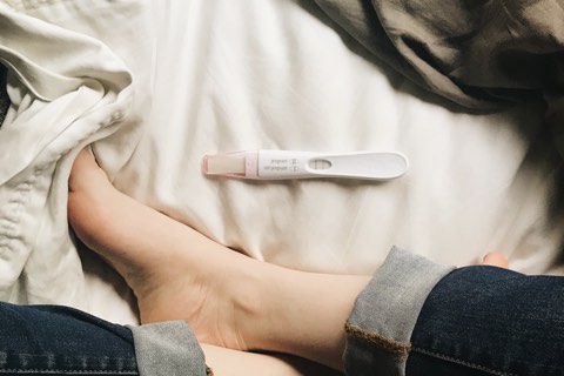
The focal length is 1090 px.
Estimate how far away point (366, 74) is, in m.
0.74
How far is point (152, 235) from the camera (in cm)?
75.7
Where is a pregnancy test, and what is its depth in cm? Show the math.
Location: (306, 166)
Endpoints: (202, 166), (407, 166)
Span in the image = 407 - 202 = 205 px
Physical span ≈ 13.8 cm
Depth = focal length · physical span / span in the image = 1090 · 13.8 / 205 = 73.4 cm
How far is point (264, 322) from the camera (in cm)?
75.6
